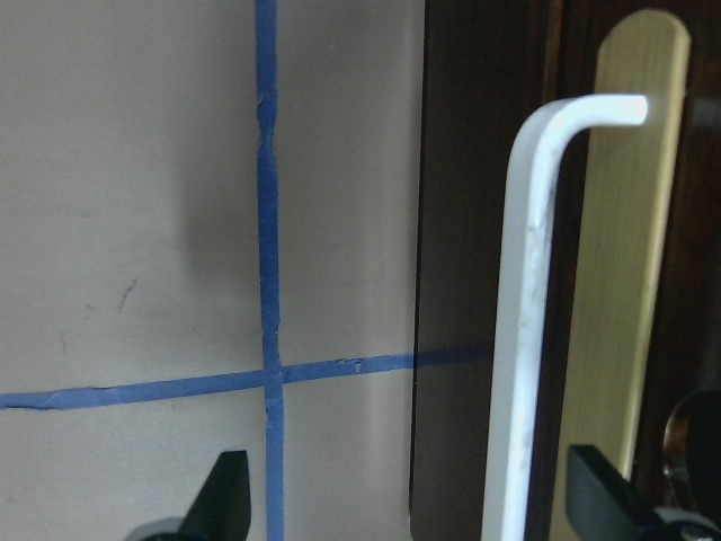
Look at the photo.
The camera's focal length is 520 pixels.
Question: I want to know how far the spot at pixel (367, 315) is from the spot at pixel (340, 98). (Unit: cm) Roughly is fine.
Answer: 12cm

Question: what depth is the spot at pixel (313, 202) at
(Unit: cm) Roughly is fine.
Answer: 27cm

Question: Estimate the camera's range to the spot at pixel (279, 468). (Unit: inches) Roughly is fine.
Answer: 12in

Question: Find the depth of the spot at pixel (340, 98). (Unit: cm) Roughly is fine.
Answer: 26cm

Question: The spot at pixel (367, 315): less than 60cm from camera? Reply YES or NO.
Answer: YES

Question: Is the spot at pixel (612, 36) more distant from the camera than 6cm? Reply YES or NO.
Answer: YES

